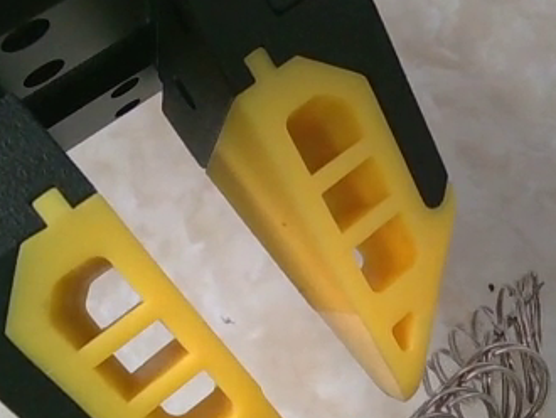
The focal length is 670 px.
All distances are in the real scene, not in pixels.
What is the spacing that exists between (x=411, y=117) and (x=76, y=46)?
0.05m

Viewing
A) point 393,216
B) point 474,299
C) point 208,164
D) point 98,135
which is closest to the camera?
point 393,216

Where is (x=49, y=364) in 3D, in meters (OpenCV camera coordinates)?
(-0.030, 0.021, 0.091)

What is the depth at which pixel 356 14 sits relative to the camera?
100 millimetres

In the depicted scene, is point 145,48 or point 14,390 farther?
point 145,48

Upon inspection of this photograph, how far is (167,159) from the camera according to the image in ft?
1.26

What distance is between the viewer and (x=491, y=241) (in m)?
0.33

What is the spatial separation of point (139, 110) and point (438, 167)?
12.60 inches

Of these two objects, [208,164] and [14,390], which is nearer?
[14,390]

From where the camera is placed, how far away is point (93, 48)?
0.10 meters

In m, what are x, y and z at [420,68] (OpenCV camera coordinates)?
(0.087, -0.086, 0.399)

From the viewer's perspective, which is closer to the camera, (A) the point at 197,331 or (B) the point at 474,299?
(A) the point at 197,331

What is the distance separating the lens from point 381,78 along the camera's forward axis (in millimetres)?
103

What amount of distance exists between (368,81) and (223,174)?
4.1cm

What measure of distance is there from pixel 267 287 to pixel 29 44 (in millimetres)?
253

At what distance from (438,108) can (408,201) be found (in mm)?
288

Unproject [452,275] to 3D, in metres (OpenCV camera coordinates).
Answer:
(0.088, 0.033, 0.326)

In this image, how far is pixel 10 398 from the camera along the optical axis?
90mm

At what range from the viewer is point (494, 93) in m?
0.38

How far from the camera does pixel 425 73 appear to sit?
0.40 m

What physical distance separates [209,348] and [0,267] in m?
0.03

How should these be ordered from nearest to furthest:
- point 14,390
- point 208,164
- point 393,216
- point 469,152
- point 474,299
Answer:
point 14,390 → point 393,216 → point 208,164 → point 474,299 → point 469,152

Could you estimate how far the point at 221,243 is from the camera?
13.82 inches
